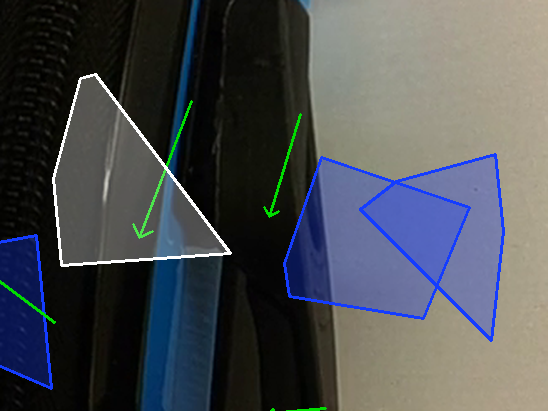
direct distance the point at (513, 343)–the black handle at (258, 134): 10.6 centimetres
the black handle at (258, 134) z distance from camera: 8.2 centimetres
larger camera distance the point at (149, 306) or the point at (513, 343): the point at (513, 343)
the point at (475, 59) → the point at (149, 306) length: 12.7 centimetres
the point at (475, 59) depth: 15.9 centimetres
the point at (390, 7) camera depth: 17.2 centimetres
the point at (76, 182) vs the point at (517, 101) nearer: the point at (76, 182)
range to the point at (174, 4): 7.5 centimetres
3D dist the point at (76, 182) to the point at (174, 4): 2.9 centimetres
